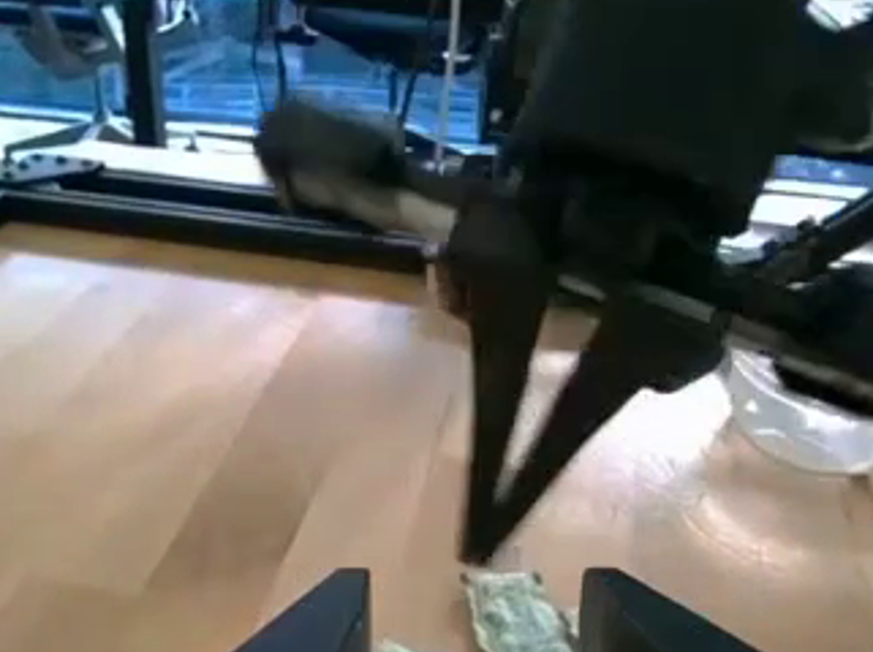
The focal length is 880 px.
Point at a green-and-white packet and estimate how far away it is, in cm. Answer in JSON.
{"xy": [515, 620], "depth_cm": 33.0}
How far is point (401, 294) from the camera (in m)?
0.561
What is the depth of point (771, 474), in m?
0.421
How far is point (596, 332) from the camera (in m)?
0.212
